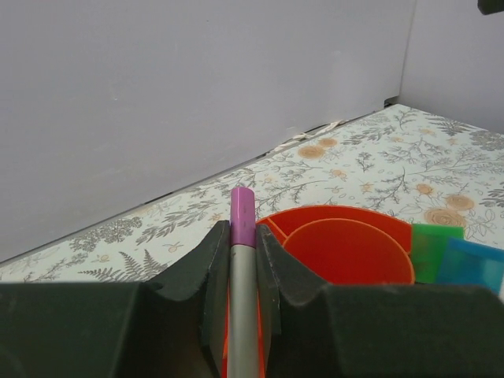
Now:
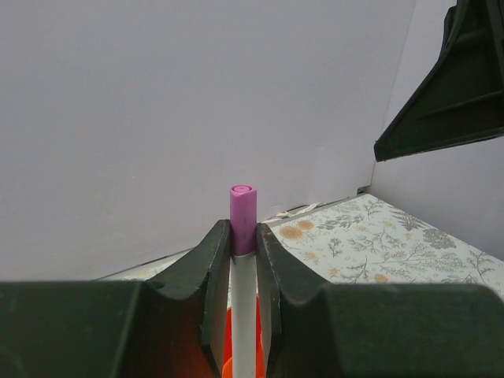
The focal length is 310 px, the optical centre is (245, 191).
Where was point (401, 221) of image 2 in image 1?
[441, 127]
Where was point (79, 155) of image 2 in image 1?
[40, 72]
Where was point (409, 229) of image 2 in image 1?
[452, 134]
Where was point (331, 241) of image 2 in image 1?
[360, 156]
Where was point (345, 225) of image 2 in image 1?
[374, 138]
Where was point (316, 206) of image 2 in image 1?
[338, 124]
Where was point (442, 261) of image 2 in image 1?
[498, 162]
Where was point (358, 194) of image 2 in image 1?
[386, 106]
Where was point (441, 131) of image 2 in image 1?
moved
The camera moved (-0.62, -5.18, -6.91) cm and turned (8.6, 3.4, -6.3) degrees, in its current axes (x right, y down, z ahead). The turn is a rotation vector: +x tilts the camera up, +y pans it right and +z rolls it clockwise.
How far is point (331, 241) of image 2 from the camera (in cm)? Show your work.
Match in image 1: (360, 156)
Lens distortion: small
Corrected for the turn = (360, 156) rotated by (-8.6, -3.4, 6.3) degrees = (340, 214)
Parallax in y = 214 − 241 = -27 px
Pixels from centre = 214 − 191 = 23 px
Depth = (focal length × move down − pixels from centre × move ahead) ÷ parallax = (310 × (-5.18) − 23 × (-6.91)) ÷ (-27) = (-1605.8 − (-158.93)) ÷ (-27) = -1446.87 ÷ (-27) = 53.6 cm
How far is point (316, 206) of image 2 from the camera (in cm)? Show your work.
Match in image 1: (338, 124)
Lens distortion: small
Corrected for the turn = (338, 124) rotated by (-8.6, -3.4, 6.3) degrees = (321, 181)
Parallax in y = 181 − 206 = -25 px
Pixels from centre = 181 − 191 = -10 px
Depth = (focal length × move down − pixels from centre × move ahead) ÷ parallax = (310 × (-5.18) − (-10) × (-6.91)) ÷ (-25) = (-1605.8 − 69.1) ÷ (-25) = -1674.9 ÷ (-25) = 67.0 cm
